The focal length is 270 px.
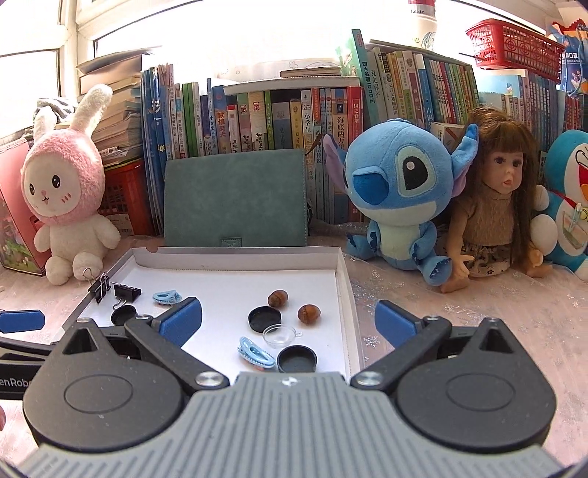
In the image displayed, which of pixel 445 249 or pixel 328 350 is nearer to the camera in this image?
pixel 328 350

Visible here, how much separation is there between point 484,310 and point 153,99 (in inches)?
21.25

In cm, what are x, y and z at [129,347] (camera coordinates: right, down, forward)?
(-5.4, 3.8, 7.4)

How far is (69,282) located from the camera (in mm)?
322

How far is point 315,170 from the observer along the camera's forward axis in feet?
1.402

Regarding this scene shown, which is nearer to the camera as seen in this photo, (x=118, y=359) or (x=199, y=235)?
(x=118, y=359)

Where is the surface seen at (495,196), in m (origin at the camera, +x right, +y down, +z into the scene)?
(0.268, -0.050, 0.284)

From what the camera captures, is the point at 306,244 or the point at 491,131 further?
the point at 306,244

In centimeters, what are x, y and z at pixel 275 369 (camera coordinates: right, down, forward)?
(-1.4, 11.6, 21.5)

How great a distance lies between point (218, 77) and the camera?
1.715 feet

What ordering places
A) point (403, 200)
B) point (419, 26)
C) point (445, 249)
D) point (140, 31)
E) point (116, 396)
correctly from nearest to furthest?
point (116, 396)
point (403, 200)
point (445, 249)
point (419, 26)
point (140, 31)

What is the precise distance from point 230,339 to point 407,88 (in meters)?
0.441

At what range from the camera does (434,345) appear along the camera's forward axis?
0.069m

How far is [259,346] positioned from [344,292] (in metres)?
0.106

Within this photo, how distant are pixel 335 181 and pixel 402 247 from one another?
0.141 meters

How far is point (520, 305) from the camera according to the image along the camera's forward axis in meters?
0.245

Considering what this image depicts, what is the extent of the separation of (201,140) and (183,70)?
0.414ft

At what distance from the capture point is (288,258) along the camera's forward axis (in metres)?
0.343

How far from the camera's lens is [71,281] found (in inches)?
12.84

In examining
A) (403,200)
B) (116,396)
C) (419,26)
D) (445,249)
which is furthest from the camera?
(419,26)

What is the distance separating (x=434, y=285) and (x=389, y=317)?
219mm

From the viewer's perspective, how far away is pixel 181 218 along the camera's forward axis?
1.249 ft

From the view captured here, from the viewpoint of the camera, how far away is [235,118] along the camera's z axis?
1.282 ft
